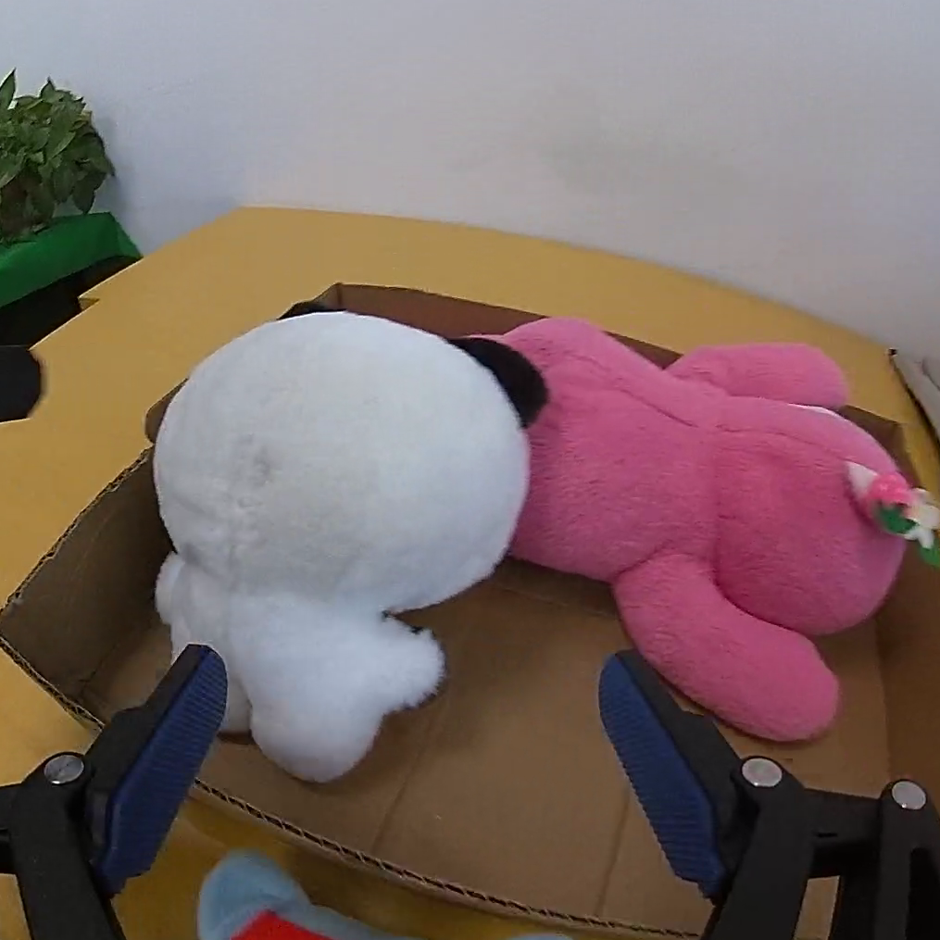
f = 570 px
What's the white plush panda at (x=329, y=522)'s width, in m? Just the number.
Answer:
0.134
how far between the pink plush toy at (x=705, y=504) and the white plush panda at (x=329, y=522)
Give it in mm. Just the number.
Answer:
185
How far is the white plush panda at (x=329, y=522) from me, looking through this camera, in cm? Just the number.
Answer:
19.2
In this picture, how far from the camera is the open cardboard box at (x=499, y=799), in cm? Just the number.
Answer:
22.1
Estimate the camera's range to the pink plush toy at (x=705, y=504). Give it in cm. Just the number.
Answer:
25.6
